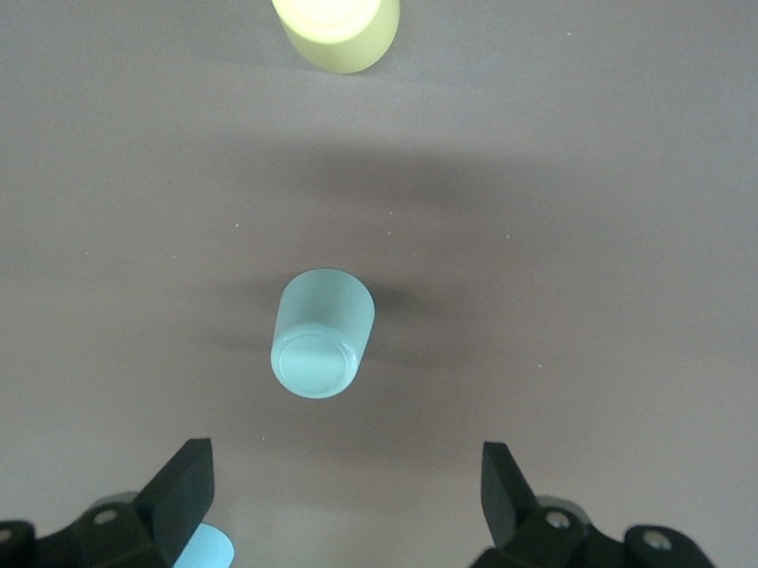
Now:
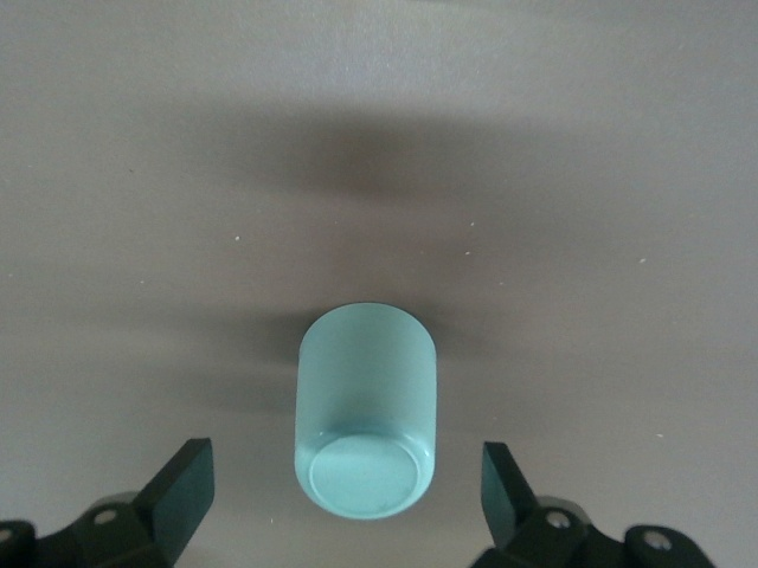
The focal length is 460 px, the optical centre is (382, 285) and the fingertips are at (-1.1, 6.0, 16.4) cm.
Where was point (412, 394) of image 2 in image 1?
[350, 321]
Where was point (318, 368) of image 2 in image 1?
[289, 304]
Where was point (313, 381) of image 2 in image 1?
[285, 312]
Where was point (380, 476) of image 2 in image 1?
[325, 366]
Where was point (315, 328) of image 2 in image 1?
[292, 283]
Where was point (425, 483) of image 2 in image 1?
[354, 374]
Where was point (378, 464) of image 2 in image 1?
[323, 358]
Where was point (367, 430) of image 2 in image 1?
[317, 334]
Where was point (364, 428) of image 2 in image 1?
[315, 333]
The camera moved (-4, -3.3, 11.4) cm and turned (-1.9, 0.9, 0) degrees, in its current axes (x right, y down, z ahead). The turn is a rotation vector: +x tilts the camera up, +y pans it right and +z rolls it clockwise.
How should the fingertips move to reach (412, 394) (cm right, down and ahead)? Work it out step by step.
In image 1: (350, 321)
Lens distortion: small
Corrected for the turn = (350, 321) rotated by (1.9, -0.9, 0) degrees = (343, 306)
Shift in y = 306 - 394 = -88 px
Pixels from centre = 306 - 285 = 21 px
Depth = (focal length · move down - pixels from centre · move ahead) / shift = (460 · (-3.3) - 21 · 11.4) / (-88) = (-1518 - 239.4) / (-88) = -1757.4 / (-88) = 20.0 cm
Right of the camera = (x - centre x) · depth / focal length = (412 - 382) · 20.0 / 460 = 1.3 cm
Down from the camera = (y - centre y) · depth / focal length = (394 - 285) · 20.0 / 460 = 4.7 cm
Offset = (right, down, depth) - fingertips = (1.3, 4.7, 20.0) - (-1.1, 6.0, 16.4) = (2.4, -1.3, 3.6) cm
Would the fingertips close on that exact spot? no
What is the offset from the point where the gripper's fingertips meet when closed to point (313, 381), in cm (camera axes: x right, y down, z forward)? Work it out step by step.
In image 1: (285, 312)
Lens distortion: small
Corrected for the turn = (285, 312) rotated by (1.9, -0.9, 0) degrees = (278, 297)
Shift in y = 297 - 381 = -84 px
Pixels from centre = 297 - 285 = 12 px
Depth = (focal length · move down - pixels from centre · move ahead) / shift = (460 · (-3.3) - 12 · 11.4) / (-84) = (-1518 - 136.8) / (-84) = -1654.8 / (-84) = 19.7 cm
Right of the camera = (x - centre x) · depth / focal length = (313 - 382) · 19.7 / 460 = -3.0 cm
Down from the camera = (y - centre y) · depth / focal length = (381 - 285) · 19.7 / 460 = 4.1 cm
Offset = (right, down, depth) - fingertips = (-3.0, 4.1, 19.7) - (-1.1, 6.0, 16.4) = (-1.9, -1.9, 3.3) cm
Would the fingertips close on that exact spot? no
